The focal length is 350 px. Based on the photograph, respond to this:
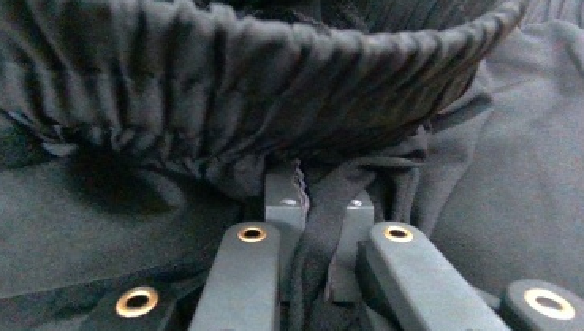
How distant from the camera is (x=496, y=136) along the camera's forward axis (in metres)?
0.160

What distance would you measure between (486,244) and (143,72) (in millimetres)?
110

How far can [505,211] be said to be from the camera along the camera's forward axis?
0.401 ft

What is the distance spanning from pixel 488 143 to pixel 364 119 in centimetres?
10.3

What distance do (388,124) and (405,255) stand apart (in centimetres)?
3.2

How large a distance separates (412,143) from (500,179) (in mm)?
58

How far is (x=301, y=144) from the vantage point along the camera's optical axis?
0.085 meters

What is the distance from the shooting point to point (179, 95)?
0.224 ft

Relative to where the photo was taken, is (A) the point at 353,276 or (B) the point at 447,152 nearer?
(A) the point at 353,276

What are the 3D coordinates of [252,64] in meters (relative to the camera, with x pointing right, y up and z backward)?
(-0.007, 0.019, -0.063)

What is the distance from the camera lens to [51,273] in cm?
8.5

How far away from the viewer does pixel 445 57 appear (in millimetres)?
72

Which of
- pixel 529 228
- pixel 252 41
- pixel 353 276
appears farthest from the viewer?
pixel 529 228

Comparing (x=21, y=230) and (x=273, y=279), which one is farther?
(x=21, y=230)

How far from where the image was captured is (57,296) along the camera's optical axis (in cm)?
8.4

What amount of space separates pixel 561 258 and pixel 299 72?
0.334 feet

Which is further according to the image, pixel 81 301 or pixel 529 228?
pixel 529 228

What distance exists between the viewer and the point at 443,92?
83 mm

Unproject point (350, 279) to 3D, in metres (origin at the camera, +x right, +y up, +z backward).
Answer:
(0.014, -0.027, -0.082)

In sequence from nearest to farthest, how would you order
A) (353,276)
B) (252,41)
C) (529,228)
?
1. (252,41)
2. (353,276)
3. (529,228)

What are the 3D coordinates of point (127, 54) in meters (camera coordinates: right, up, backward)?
(-0.030, 0.020, -0.060)

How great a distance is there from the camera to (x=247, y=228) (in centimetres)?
7.6

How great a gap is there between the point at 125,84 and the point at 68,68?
0.035 feet
